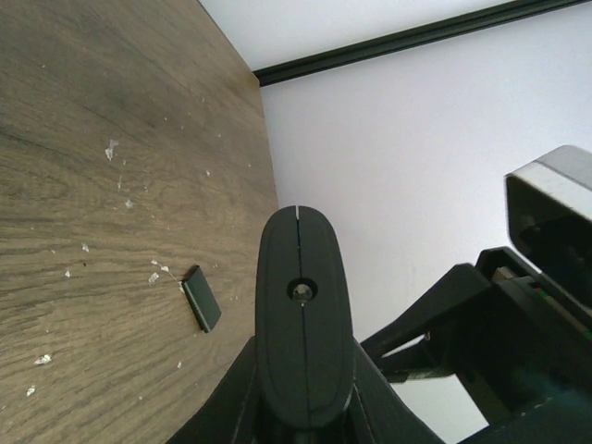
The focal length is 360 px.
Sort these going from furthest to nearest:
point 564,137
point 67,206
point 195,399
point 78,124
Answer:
point 564,137 > point 195,399 > point 78,124 > point 67,206

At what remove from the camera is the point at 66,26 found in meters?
0.268

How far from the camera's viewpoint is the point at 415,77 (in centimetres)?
78.1

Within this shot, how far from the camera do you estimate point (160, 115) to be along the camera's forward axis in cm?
37.6

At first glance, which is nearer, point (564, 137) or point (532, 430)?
point (532, 430)

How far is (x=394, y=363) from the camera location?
17.6 centimetres

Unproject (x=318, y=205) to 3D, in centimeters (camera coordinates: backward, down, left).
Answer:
(-80.7, -4.3, -4.2)

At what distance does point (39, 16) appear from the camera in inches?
9.70

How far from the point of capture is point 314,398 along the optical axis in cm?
5.3

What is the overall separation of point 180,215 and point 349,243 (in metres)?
0.471

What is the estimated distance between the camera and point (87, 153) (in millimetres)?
267

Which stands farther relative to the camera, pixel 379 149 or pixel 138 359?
pixel 379 149

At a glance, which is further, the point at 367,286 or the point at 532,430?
the point at 367,286

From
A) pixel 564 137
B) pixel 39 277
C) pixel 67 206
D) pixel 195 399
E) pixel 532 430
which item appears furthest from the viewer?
pixel 564 137

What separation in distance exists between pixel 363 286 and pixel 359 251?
7.6cm

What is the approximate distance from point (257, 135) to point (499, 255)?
0.600 metres

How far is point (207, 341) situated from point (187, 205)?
149 millimetres

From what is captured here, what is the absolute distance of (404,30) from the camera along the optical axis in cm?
76.5

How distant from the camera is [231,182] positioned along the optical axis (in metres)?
0.539

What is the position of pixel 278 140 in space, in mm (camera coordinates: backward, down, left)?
(-834, -196, 48)

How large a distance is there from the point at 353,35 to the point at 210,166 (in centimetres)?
48.6

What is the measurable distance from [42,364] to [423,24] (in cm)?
84.8

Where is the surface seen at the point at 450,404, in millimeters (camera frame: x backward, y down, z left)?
(-721, 360, -302)
